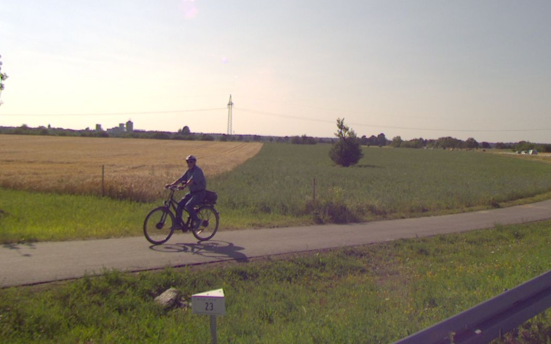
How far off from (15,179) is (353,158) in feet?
188

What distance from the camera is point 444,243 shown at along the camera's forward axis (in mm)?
12731

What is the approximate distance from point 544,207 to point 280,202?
1518 centimetres

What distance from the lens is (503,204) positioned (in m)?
26.1

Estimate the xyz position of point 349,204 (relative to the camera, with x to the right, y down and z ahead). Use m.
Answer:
(2.49, 1.04, 18.23)

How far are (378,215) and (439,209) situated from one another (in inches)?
192

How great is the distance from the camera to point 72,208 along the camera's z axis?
15.7m

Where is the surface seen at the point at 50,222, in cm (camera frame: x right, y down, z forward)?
(-547, 118, 1336)

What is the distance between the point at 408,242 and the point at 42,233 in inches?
304

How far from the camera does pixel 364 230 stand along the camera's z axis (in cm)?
1437

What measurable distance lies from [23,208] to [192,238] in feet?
18.7

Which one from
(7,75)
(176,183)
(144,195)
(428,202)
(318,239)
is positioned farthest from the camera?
(428,202)

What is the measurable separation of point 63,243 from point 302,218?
7.62 meters

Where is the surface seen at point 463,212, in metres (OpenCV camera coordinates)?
(7.76, 1.58, 22.22)

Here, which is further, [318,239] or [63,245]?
[318,239]

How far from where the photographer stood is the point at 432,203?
22.7m

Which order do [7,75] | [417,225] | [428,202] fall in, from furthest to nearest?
[428,202]
[417,225]
[7,75]

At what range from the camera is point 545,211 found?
2333cm

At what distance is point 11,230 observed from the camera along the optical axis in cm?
1138

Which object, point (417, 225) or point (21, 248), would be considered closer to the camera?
point (21, 248)

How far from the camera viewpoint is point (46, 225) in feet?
40.0

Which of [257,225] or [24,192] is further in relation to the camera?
[24,192]

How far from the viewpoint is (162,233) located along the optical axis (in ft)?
40.2
